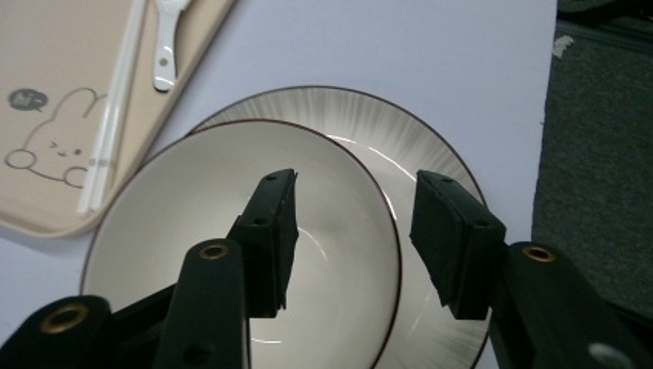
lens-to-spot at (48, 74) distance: 25.1 cm.
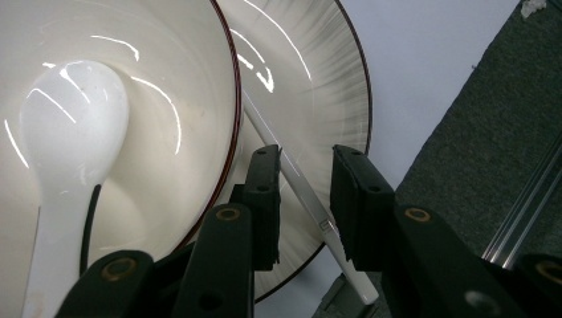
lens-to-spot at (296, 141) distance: 15.0 cm.
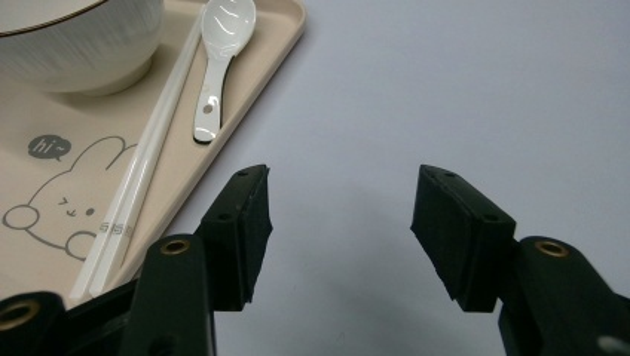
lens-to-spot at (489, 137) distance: 18.0 cm.
